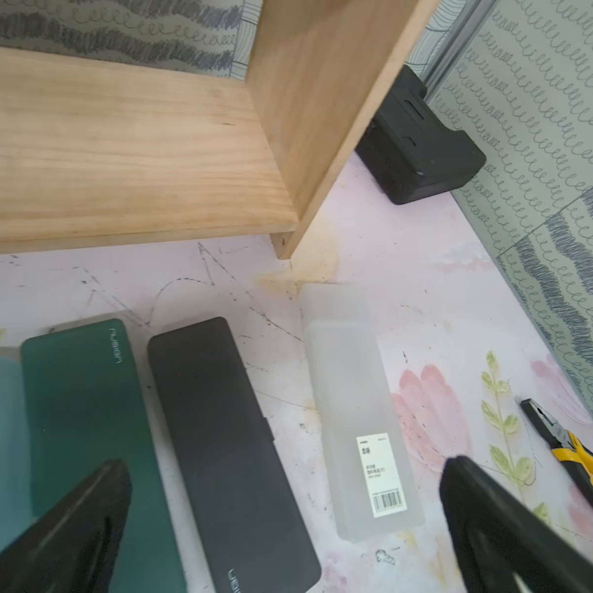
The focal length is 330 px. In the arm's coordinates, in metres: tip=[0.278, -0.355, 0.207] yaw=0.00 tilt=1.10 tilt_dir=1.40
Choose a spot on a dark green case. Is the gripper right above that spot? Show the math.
Dark green case: at (89, 427)
Where the gripper would land: (206, 508)
Gap right in the picture ~ -0.084 m
Gap up in the picture ~ 0.043 m
Picture right, in the arm's axes = (cos(yaw), sin(yaw)) = (cos(0.00), sin(0.00)) = (1.000, 0.000)
Picture up, in the arm's axes = (-sin(yaw), cos(yaw)) = (0.000, 1.000)
Move = gap right * picture right + gap up * picture up = -0.084 * (1.000, 0.000) + 0.043 * (0.000, 1.000) = (-0.084, 0.043) m
Goal = tip + move = (0.278, -0.355) + (-0.084, 0.043) = (0.194, -0.312) m
Distance to move = sqrt((-0.084)**2 + 0.043**2) = 0.094 m
Lined up (within 0.02 m)? 0.094 >= 0.02, so no
